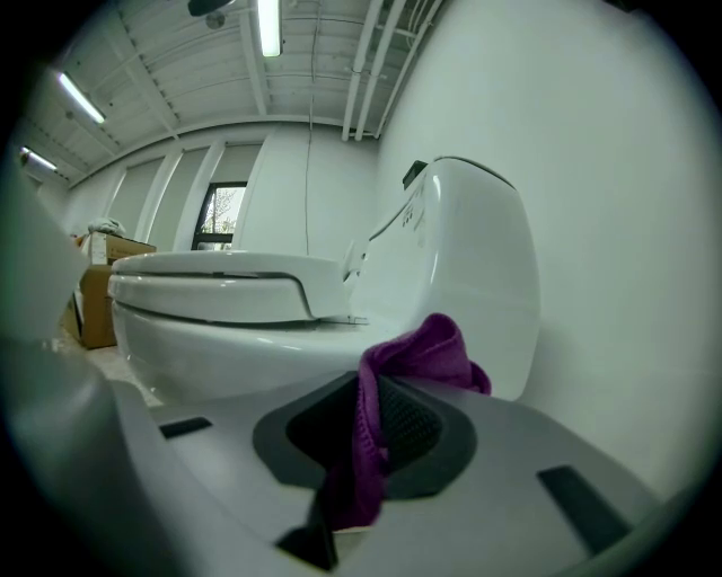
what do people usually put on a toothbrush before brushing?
toothpaste
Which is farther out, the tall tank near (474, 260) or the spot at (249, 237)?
The spot at (249, 237).
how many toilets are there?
there's one toilet.
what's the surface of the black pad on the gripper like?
textured with tiny bumps
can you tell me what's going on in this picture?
a gripper is holding a piece of fabric next to a white fixture in a bright room with boxes in the back.
